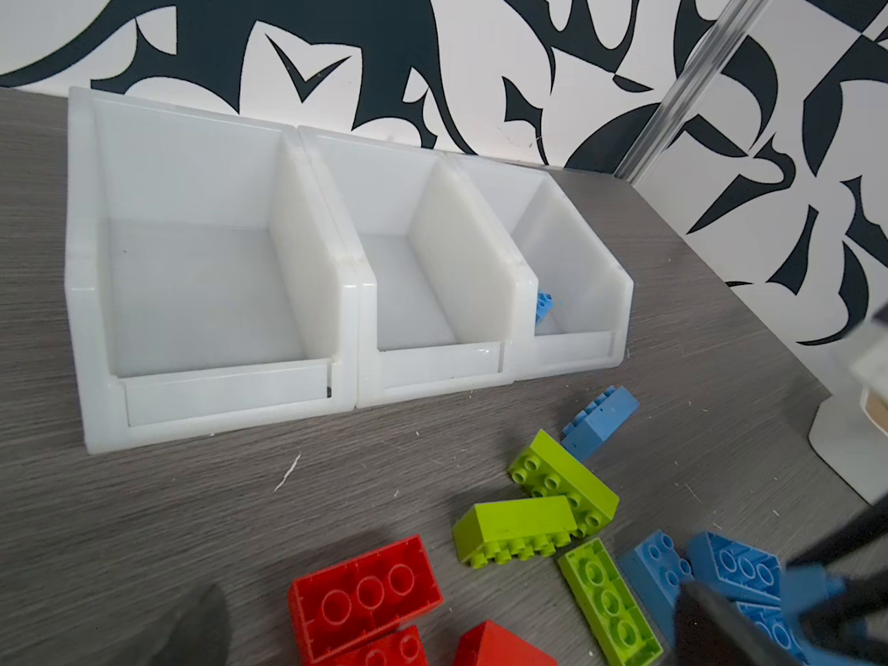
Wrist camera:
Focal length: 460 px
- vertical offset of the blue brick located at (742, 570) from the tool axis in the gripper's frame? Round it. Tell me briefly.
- Shift 7 inches down.
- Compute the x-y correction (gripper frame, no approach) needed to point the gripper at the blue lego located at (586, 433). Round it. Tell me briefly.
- The gripper should go 4 inches right and 4 inches down.
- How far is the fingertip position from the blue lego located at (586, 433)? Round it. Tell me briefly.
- Around 10 inches, I'd say.
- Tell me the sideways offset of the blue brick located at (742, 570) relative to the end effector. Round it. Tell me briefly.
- It's 8 inches right.
